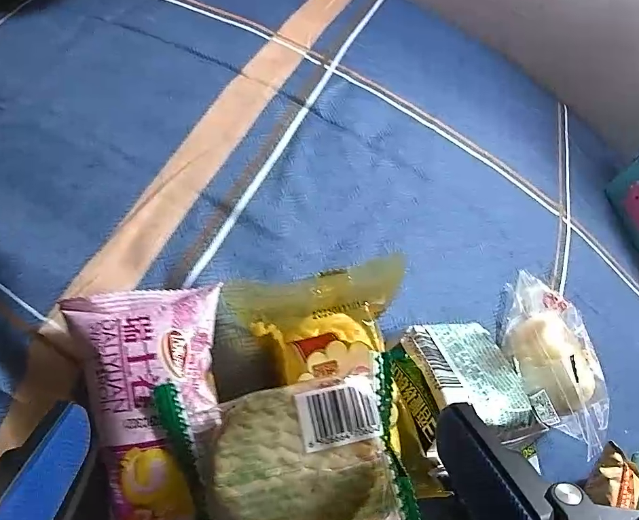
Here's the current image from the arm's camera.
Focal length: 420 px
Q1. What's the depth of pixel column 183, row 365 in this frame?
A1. 135 millimeters

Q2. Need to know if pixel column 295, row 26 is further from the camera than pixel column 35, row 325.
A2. Yes

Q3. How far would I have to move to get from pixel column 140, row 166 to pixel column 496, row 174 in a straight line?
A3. 225 millimeters

